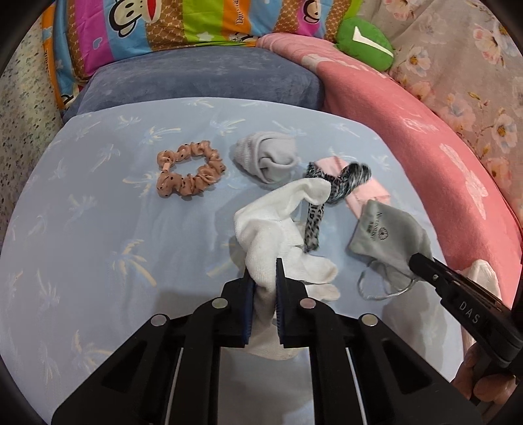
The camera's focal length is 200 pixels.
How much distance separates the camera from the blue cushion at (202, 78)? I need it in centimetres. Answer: Close to 37.6 centimetres.
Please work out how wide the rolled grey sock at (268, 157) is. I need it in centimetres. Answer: Looks like 5.0 centimetres.
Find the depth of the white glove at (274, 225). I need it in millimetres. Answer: Roughly 125 millimetres.
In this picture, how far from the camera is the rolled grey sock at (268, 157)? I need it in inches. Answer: Somewhere near 7.0 inches.
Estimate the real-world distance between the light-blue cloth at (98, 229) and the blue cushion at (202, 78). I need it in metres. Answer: About 0.405 metres.
